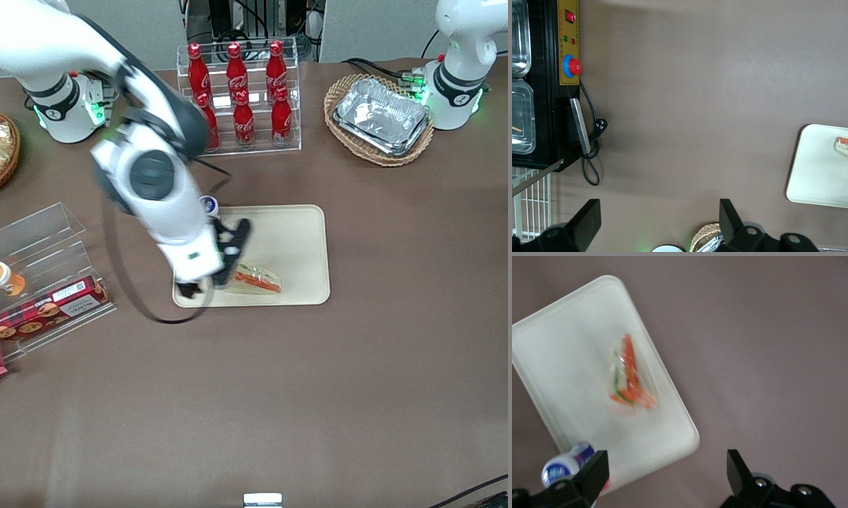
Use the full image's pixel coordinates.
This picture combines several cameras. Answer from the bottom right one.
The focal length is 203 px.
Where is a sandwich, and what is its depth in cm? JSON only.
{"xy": [630, 378], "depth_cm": 37.9}
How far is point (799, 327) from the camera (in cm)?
38.6
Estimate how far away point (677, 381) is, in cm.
39.7
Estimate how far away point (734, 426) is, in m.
0.40
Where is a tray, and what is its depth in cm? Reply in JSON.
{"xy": [558, 355], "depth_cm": 39.8}
